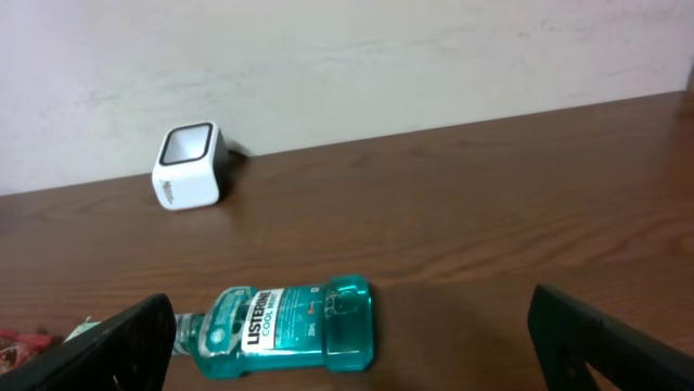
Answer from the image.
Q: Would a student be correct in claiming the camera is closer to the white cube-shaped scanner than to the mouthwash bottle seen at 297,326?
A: no
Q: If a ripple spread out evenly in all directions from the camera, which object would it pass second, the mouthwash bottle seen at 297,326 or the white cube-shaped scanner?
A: the white cube-shaped scanner
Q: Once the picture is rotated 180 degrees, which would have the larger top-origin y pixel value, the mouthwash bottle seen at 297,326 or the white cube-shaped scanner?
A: the white cube-shaped scanner
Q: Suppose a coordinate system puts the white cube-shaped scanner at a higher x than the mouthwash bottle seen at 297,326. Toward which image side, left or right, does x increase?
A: left
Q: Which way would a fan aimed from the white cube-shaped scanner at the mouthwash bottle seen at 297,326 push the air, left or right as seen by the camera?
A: right
